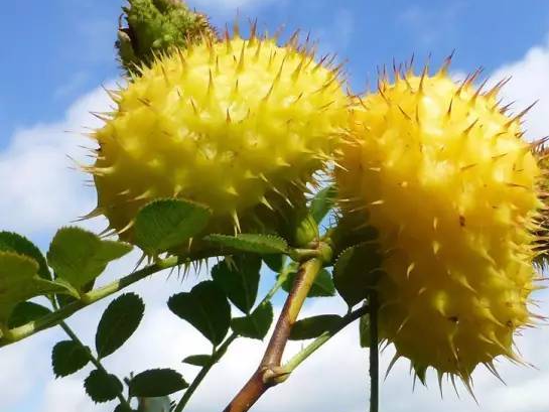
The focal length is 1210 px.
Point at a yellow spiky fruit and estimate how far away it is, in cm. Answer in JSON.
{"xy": [445, 219], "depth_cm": 14.5}
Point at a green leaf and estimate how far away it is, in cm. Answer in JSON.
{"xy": [83, 255], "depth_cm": 13.8}
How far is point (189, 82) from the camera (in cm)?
14.7
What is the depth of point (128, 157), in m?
0.144
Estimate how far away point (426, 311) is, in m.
0.148
